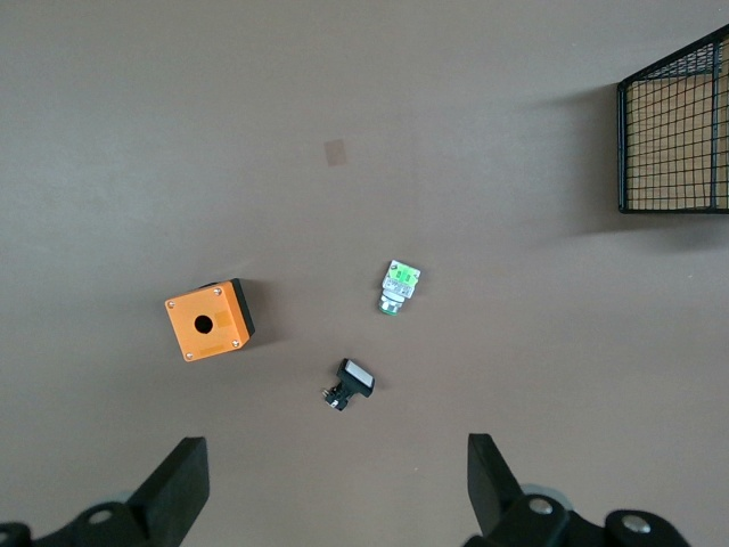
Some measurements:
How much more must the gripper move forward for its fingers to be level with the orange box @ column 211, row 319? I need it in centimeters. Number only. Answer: 34.8
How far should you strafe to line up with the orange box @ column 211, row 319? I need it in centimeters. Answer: 17.3 to the left
